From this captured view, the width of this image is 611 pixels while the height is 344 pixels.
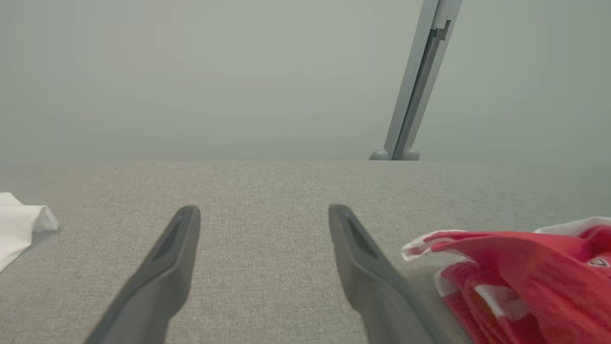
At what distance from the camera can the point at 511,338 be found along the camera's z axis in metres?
0.170

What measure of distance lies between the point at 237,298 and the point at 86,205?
182 millimetres

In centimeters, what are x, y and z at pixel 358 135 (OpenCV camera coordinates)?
(11.3, -7.6, 71.6)

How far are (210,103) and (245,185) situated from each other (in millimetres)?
335

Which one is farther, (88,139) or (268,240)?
(88,139)

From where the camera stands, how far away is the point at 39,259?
8.54 inches

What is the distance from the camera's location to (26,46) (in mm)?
495

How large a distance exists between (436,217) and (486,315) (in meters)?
0.129

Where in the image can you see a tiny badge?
(598,261)

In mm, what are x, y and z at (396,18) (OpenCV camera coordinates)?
(161, -274, 611)

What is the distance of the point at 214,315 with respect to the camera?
19.6 centimetres

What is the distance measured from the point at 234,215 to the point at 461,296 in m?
0.185

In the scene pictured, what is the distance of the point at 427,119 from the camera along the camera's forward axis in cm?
73.7

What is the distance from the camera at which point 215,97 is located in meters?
0.611

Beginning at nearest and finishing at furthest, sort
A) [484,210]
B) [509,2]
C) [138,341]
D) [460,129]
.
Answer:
[138,341] < [484,210] < [509,2] < [460,129]

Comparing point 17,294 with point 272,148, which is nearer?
point 17,294

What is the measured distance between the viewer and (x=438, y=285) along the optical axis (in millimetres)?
230

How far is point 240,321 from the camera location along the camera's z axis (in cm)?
19.4
